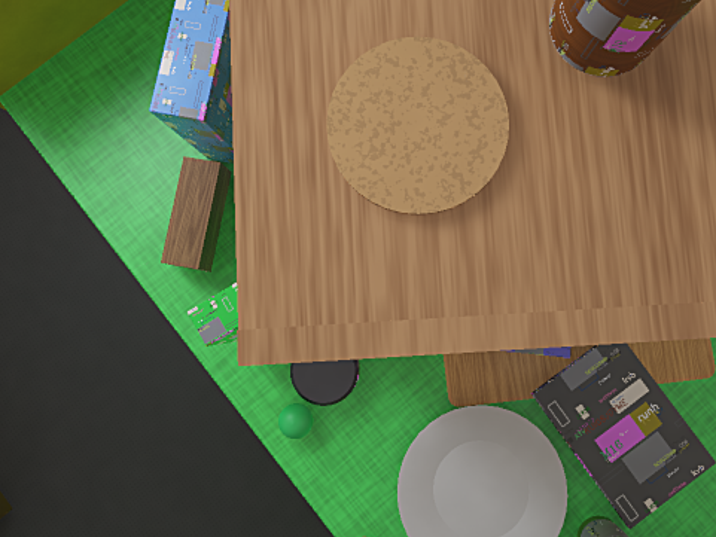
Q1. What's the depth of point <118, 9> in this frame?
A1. About 960 millimetres

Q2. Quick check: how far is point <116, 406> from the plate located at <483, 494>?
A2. About 1271 millimetres

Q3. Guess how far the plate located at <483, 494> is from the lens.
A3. About 882 millimetres

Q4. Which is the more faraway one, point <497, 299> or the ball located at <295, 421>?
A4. The ball located at <295, 421>

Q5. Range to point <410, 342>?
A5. About 329 millimetres

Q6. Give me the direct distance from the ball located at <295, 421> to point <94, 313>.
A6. About 1211 millimetres

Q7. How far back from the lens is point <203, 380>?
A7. About 1872 millimetres

